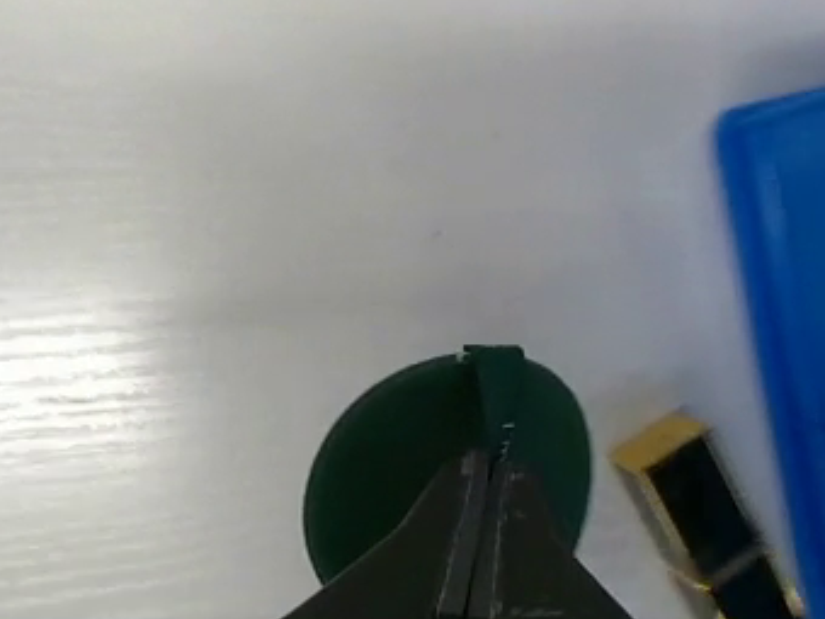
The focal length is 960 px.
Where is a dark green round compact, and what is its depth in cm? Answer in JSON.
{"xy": [374, 486], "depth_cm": 16.2}
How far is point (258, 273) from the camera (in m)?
0.225
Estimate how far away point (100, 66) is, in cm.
21.2
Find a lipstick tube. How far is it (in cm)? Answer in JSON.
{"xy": [700, 510], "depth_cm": 24.1}
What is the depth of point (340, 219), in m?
0.230
